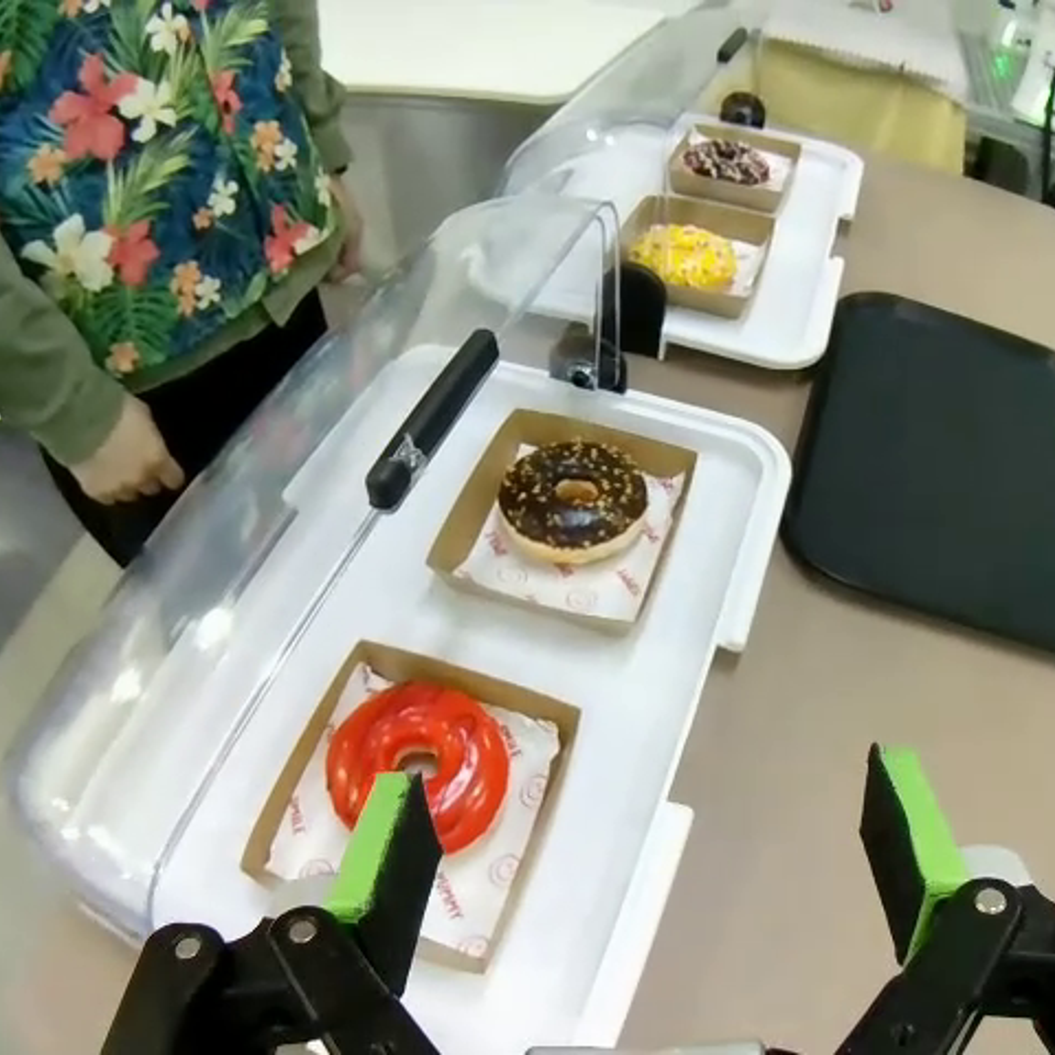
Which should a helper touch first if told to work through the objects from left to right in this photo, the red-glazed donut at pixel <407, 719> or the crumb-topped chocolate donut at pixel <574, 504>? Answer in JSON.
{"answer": "the red-glazed donut"}
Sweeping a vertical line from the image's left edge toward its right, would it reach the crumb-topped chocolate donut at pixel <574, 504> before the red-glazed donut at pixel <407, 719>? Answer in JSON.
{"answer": "no"}
